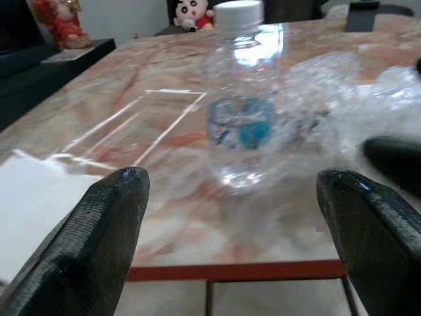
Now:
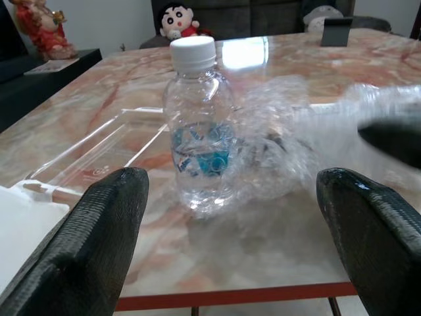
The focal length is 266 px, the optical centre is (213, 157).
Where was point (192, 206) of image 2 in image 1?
[227, 180]
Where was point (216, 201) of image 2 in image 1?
[251, 177]
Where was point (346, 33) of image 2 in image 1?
[372, 18]
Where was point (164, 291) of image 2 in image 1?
[204, 262]
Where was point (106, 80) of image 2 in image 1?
[126, 64]
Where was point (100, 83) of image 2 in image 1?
[120, 68]
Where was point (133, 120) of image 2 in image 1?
[157, 102]
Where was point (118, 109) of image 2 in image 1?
[141, 91]
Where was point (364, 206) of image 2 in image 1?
on the gripper
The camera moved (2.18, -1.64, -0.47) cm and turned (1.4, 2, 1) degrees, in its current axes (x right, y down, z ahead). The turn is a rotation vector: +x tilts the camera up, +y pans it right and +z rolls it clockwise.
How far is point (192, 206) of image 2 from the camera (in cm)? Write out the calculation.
Match in image 1: (227, 180)
Lens distortion: small
Without the rotation = (227, 180) rotated by (-1.4, -2, -1) degrees = (218, 186)
Shift in x = 218 - 192 = 26 px
Pixels from centre = 218 - 213 = 5 px
Depth = (focal length × move right - pixels from centre × move ahead) / shift = (266 × 2.18 - 5 × (-0.47)) / 26 = (579.88 - (-2.35)) / 26 = 582.23 / 26 = 22.4 cm
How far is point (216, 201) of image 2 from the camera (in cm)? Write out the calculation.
Match in image 1: (251, 177)
Lens distortion: small
Without the rotation = (251, 177) rotated by (-1.4, -2, -1) degrees = (242, 183)
Shift in x = 242 - 216 = 26 px
Pixels from centre = 242 - 213 = 29 px
Depth = (focal length × move right - pixels from centre × move ahead) / shift = (266 × 2.18 - 29 × (-0.47)) / 26 = (579.88 - (-13.63)) / 26 = 593.51 / 26 = 22.8 cm
